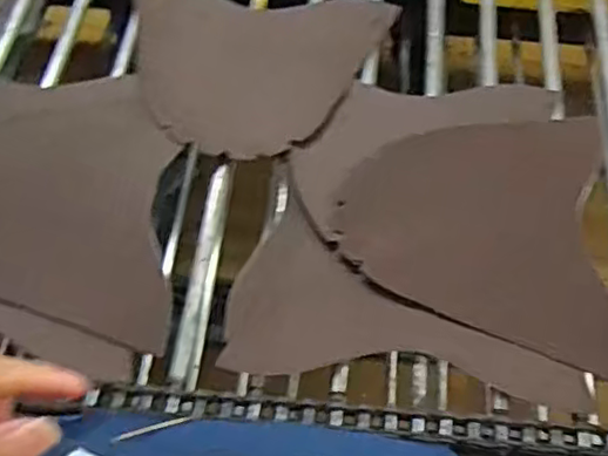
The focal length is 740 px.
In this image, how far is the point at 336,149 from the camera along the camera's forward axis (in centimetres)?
63.4

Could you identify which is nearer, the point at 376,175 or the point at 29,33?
the point at 376,175

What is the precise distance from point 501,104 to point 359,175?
0.513 ft

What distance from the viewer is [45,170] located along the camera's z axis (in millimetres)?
650

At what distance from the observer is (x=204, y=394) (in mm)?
515

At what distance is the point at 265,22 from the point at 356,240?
27.6 cm

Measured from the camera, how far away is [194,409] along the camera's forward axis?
1.675ft

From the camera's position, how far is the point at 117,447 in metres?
0.465

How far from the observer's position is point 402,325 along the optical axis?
54.0 centimetres

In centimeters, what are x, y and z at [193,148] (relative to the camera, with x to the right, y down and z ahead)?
(-9.4, -6.7, 64.5)

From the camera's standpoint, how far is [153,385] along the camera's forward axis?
1.714 ft

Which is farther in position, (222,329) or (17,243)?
(17,243)

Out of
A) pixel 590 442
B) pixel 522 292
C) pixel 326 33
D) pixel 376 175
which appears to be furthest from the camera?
pixel 326 33

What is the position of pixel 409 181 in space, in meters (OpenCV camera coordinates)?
(0.088, -0.038, 0.617)

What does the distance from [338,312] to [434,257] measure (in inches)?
3.67

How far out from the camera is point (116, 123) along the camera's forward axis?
0.675 metres

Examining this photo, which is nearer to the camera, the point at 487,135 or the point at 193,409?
the point at 193,409

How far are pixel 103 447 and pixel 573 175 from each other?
16.96 inches

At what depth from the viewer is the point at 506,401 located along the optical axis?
50.7cm

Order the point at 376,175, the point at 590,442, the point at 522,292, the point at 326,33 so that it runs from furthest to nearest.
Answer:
the point at 326,33 > the point at 376,175 > the point at 522,292 > the point at 590,442

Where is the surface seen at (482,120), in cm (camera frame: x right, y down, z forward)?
(15.9, -9.5, 66.1)

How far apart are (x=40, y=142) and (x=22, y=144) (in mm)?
14
